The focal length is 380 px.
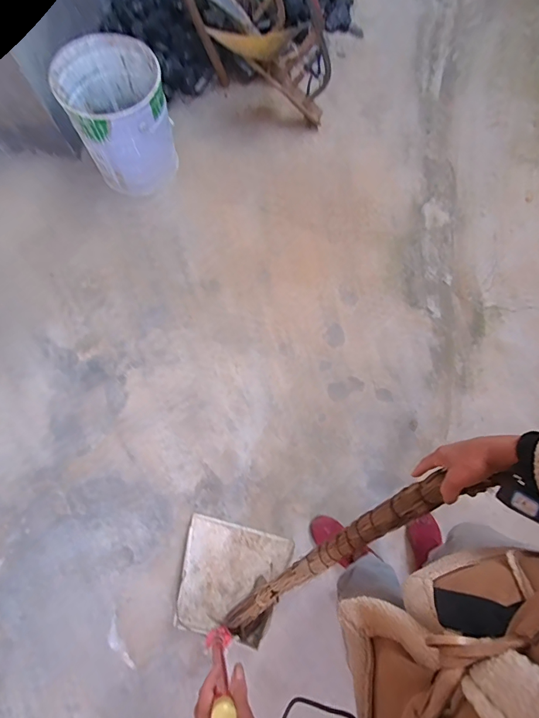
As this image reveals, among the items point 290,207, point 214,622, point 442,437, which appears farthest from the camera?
point 290,207

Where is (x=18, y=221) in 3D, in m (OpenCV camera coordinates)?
(-0.788, -0.433, 1.204)

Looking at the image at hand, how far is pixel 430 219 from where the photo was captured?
4.172 ft

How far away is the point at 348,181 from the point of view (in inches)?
50.72

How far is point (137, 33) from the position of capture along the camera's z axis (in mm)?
1292

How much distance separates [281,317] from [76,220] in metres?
0.724

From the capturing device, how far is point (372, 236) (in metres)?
1.247

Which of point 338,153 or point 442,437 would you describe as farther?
point 338,153

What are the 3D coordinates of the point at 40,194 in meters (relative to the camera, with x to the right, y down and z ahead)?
(-0.734, -0.528, 1.231)

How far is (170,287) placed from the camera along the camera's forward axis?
1185mm

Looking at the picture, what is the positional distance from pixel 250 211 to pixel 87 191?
0.529 meters

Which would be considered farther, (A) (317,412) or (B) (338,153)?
(B) (338,153)

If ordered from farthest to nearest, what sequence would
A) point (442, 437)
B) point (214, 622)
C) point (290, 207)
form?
point (290, 207) → point (442, 437) → point (214, 622)

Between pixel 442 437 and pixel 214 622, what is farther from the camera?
pixel 442 437

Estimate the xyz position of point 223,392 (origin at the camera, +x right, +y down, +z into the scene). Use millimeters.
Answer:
(-137, 100, 1143)

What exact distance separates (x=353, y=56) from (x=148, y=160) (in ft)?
2.854

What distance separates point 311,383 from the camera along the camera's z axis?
3.786 ft

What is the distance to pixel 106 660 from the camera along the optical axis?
3.110ft

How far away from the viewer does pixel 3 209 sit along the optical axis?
47.61 inches

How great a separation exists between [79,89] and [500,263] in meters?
1.370

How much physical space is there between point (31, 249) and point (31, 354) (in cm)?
33.1

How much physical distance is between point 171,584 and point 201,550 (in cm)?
10.8

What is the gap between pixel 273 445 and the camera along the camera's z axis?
3.640 ft
